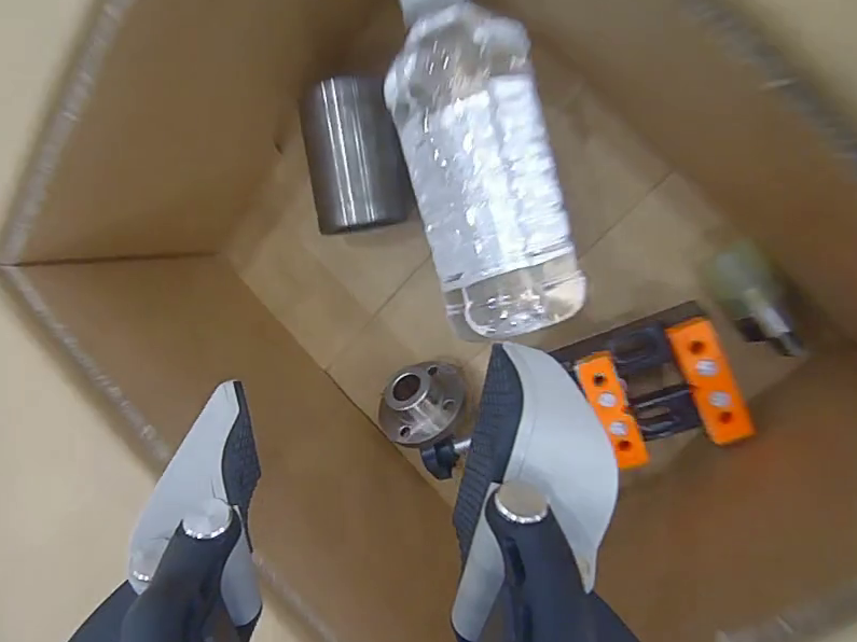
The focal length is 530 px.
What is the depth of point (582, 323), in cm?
29.5
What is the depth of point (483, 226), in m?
0.248
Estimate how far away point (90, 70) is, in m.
0.190
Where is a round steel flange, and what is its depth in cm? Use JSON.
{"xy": [414, 402], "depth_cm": 29.8}
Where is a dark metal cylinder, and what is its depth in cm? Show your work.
Location: (351, 154)
Edges: (340, 76), (369, 229)
Apparent span = √((369 - 340)² + (229 - 76)²) = 156 px
Actual span ≈ 7.7 cm
Depth = focal length · actual span / apparent span = 530 · 7.7 / 156 = 26.2 cm
